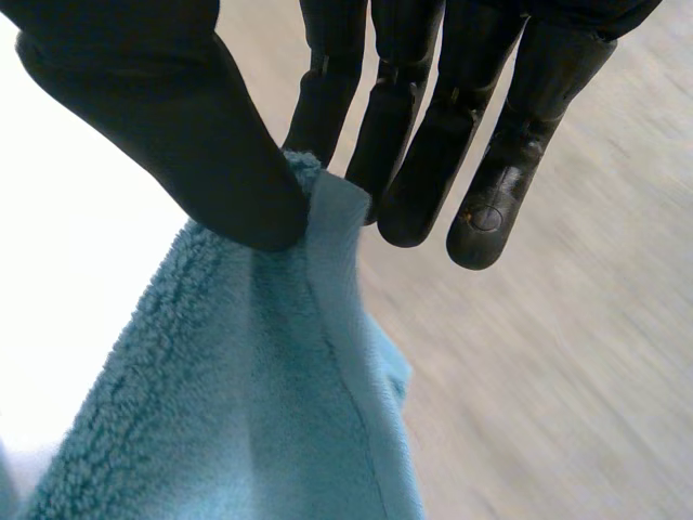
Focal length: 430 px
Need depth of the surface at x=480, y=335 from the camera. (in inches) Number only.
21.9
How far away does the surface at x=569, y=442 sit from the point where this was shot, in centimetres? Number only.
51.0
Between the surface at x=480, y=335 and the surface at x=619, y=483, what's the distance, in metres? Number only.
0.224
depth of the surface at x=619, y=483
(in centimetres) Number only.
48.9
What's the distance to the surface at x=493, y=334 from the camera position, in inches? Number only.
21.7
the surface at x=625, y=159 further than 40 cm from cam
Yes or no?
yes
